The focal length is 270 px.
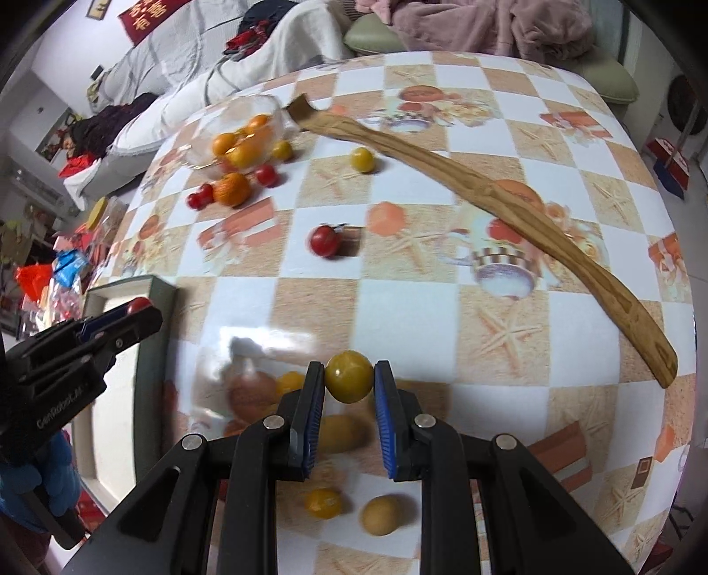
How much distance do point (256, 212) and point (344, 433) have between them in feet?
0.667

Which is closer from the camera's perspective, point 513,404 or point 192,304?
point 513,404

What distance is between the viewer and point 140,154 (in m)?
1.102

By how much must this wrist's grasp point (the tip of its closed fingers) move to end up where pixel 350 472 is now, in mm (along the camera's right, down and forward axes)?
(1, 72, 19)

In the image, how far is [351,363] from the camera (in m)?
0.111

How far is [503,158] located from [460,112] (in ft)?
0.257

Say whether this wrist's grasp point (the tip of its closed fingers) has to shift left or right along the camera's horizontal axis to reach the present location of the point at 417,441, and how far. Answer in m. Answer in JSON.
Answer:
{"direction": "right", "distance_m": 0.020}

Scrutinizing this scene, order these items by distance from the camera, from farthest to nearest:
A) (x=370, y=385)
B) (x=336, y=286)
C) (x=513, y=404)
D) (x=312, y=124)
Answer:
(x=312, y=124)
(x=336, y=286)
(x=513, y=404)
(x=370, y=385)

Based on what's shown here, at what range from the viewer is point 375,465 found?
0.478ft

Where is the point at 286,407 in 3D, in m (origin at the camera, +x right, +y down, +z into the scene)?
(-0.021, 0.036, 0.087)

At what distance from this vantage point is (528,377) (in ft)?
0.446

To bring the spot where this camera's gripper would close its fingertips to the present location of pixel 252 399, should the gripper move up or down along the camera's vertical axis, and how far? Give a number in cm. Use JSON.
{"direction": "down", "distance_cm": 3.4}

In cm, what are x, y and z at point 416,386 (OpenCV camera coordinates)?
(4.2, 5.1, 15.5)

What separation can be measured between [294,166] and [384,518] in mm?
294

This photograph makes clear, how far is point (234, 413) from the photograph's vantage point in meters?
0.181

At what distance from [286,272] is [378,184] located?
0.104 metres

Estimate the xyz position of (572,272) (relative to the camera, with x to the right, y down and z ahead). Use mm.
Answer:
(159, -21, 142)

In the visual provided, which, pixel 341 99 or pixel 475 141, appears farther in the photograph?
pixel 341 99

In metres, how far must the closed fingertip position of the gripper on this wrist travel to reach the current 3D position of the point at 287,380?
0.052

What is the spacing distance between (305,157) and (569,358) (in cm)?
28.3

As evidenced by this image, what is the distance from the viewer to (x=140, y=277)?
0.216m

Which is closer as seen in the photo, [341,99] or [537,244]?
[537,244]

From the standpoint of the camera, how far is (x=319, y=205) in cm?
21.7

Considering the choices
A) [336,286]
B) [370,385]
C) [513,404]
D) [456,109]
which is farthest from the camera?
[456,109]

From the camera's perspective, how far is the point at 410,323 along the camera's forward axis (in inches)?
6.61

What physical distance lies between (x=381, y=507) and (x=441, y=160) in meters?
0.247

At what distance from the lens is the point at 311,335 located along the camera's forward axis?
0.184 meters
